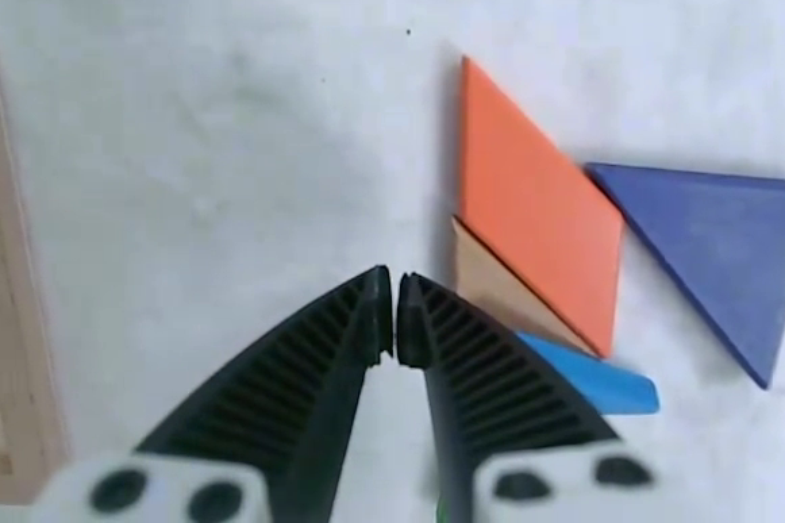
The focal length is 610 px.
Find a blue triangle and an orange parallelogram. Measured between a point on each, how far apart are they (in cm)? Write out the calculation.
Blue triangle: pixel (727, 235), depth ≈ 12.9 cm
Orange parallelogram: pixel (530, 204), depth ≈ 12.9 cm
Offset in the image plane ≈ 4.2 cm
Depth offset = 12.9 − 12.9 = 0.0 cm
Distance = √(offset in the image plane² + depth offset²) = √(4.2² + 0.0²) = 4.2 cm
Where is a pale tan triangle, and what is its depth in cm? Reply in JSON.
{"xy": [484, 280], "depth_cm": 13.5}
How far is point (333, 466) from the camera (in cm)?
9.7
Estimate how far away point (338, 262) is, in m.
0.14
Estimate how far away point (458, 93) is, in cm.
13.0
